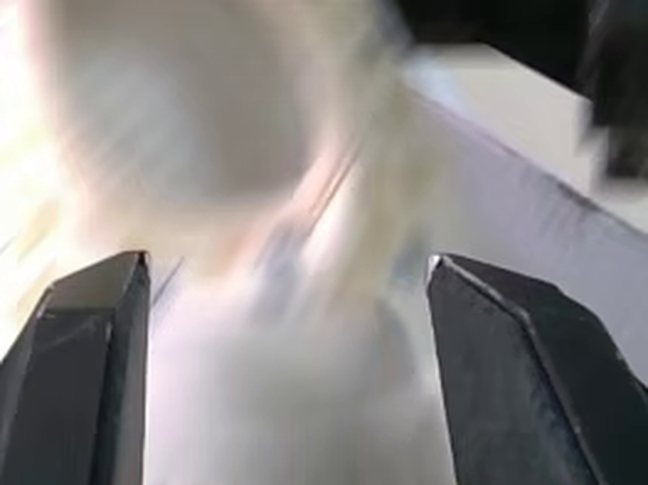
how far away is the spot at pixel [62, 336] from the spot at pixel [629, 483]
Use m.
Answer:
About 0.042 metres.
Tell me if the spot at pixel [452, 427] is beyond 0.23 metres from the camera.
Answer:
No.
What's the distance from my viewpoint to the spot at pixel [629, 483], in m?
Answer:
About 0.067 metres.
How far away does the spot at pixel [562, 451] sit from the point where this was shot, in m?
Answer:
About 0.070 metres.
